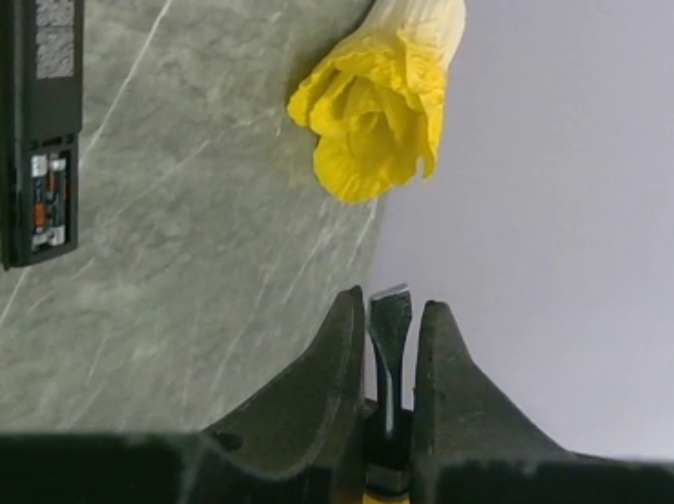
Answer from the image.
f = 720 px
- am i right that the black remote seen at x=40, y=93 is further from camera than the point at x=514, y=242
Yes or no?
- No
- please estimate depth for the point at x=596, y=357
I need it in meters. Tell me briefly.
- Looking through the camera, the point at x=596, y=357 is about 0.733m away.
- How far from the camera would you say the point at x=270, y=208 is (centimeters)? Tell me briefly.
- The point at x=270, y=208 lies at roughly 55.3cm from the camera.
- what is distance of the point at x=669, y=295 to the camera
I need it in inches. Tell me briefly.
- The range from the camera to the point at x=669, y=295 is 27.4in.
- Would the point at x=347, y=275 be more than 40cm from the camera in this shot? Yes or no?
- Yes
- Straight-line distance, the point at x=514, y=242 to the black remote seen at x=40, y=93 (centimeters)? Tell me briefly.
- distance from the point at x=514, y=242 to the black remote seen at x=40, y=93 is roughly 54.6cm
